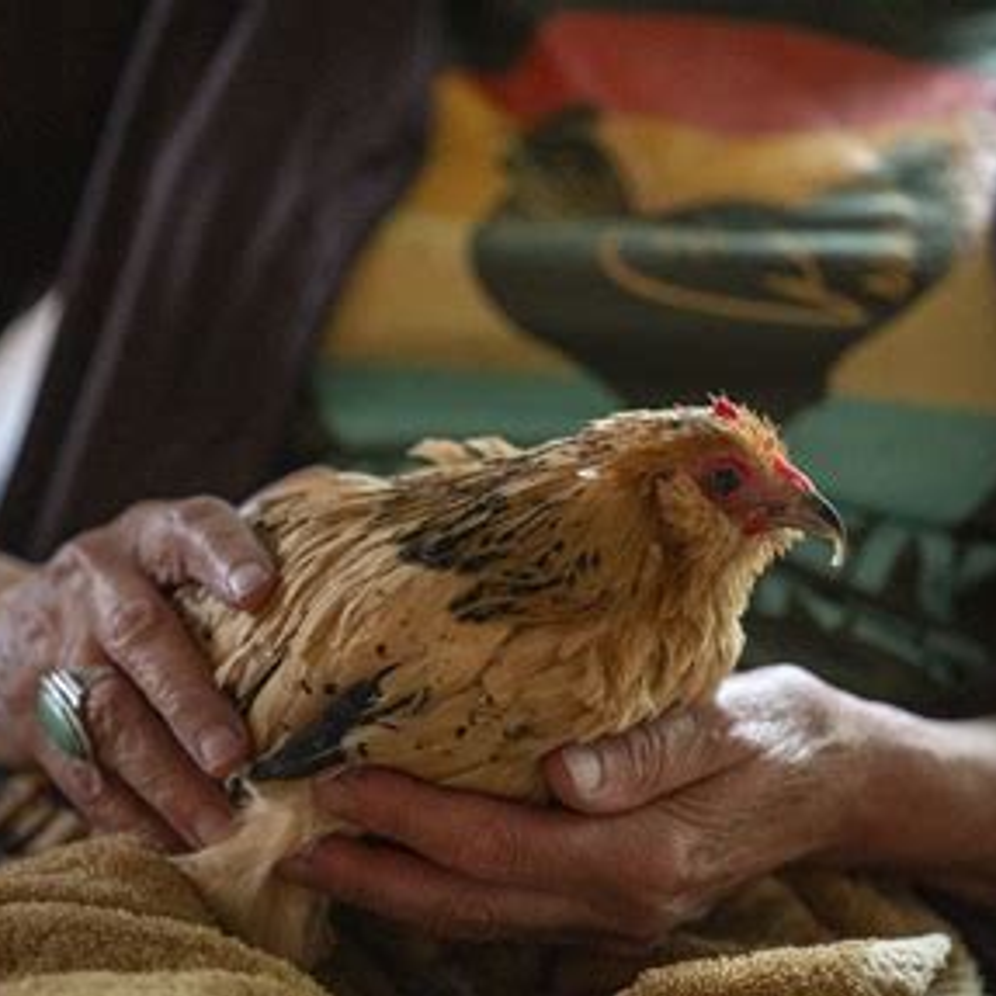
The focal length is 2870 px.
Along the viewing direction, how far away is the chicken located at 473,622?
The depth of the chicken located at 473,622 is 0.853 metres.

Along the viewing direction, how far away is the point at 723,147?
The depth of the point at 723,147 is 1.117 metres.

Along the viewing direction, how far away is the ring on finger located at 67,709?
The depth of the ring on finger located at 67,709 is 0.951 metres.

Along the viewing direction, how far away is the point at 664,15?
The depth of the point at 664,15 is 1.140 metres.

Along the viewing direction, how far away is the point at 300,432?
The depth of the point at 300,432 is 1.078 metres.

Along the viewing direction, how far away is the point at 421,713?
The depth of the point at 421,713 is 0.853 metres.

